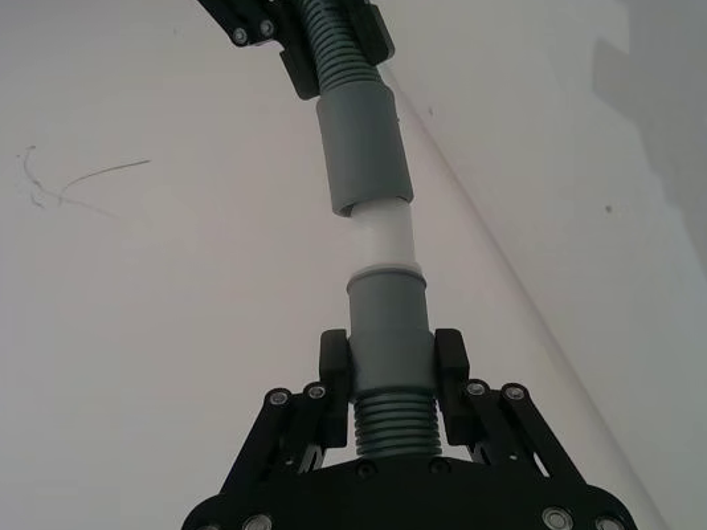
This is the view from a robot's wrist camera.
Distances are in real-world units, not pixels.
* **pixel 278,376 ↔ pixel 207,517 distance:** 42cm.
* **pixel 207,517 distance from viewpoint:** 10cm.
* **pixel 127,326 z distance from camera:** 54cm.
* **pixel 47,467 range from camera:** 49cm.
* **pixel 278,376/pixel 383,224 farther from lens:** Pixel 278,376.
